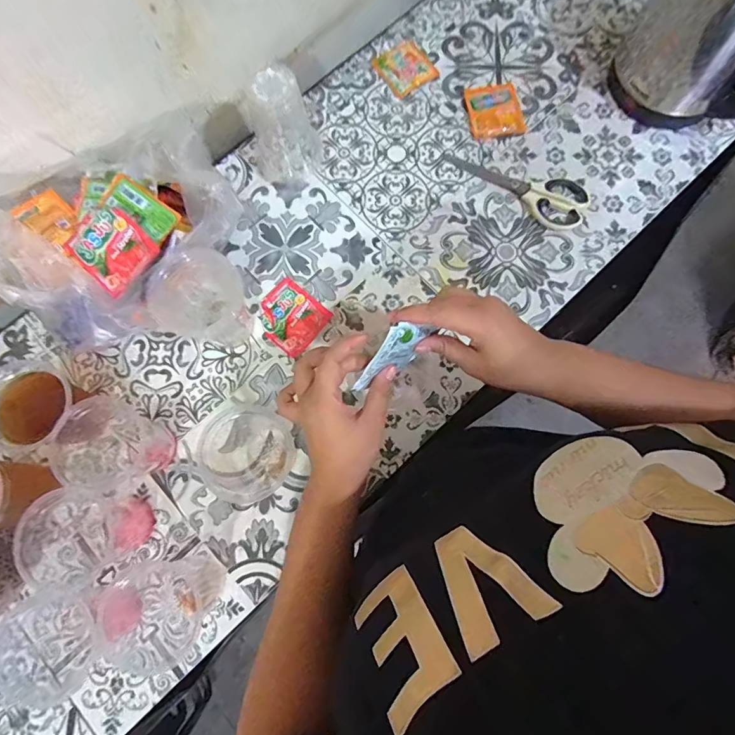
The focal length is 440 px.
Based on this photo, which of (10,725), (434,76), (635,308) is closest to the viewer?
(10,725)

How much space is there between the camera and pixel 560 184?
574 millimetres

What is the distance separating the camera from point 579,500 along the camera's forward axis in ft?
0.742

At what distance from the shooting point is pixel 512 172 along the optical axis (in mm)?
584

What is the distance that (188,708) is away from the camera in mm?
1033

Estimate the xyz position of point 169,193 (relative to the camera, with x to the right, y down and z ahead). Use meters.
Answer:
(-0.233, -0.204, 0.516)

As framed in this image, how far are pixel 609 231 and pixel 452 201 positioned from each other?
0.205m

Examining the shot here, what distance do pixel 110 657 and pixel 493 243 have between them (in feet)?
2.121

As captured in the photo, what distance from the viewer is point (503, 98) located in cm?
59.5

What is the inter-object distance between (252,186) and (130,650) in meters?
0.565

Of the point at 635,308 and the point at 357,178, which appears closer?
the point at 357,178

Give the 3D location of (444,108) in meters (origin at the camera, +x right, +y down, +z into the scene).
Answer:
(0.106, -0.359, 0.606)

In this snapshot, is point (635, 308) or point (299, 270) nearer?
point (299, 270)

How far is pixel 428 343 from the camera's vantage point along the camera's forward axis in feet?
1.237

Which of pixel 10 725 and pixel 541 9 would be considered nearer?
pixel 10 725

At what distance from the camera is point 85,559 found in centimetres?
48.9

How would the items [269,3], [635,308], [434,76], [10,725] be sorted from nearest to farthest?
[10,725], [269,3], [434,76], [635,308]

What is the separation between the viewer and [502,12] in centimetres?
63.6

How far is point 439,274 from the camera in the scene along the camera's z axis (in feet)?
1.819

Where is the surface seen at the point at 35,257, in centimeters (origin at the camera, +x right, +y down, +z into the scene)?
(-31.0, -10.2, 40.9)

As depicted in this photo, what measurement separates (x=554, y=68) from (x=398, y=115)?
23.4 centimetres

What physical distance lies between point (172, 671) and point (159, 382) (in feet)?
1.026

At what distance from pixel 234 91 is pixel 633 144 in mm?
541
